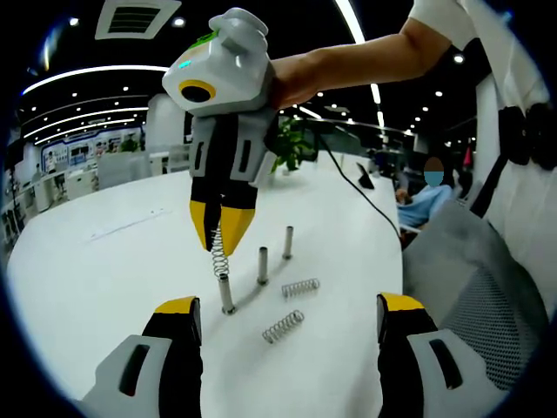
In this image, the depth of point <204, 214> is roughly 154 mm.
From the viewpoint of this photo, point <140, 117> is 3515 mm away.
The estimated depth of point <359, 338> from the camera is 169 mm.
